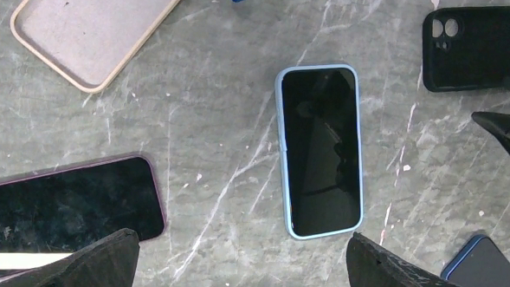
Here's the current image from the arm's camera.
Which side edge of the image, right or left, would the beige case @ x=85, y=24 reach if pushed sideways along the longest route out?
right
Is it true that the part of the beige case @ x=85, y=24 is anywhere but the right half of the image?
yes
